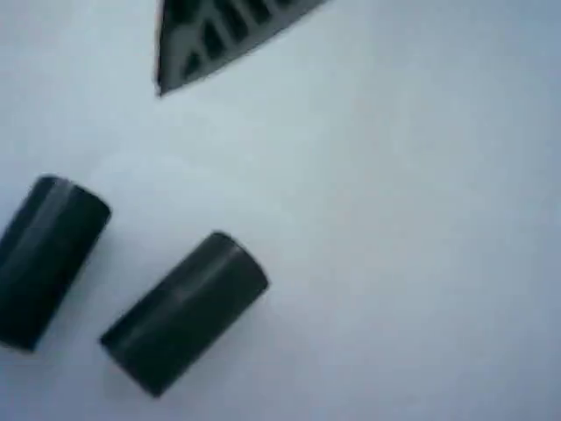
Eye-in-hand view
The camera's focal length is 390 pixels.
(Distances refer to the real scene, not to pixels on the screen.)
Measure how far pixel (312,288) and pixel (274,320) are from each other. About 3.0 centimeters, straight-line.
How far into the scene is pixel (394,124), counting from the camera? 21.2 centimeters from the camera.
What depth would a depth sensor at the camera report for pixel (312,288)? I'd estimate 23.0 centimeters.
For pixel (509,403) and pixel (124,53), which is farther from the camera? The more distant is pixel (509,403).
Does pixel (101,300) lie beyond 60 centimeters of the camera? no
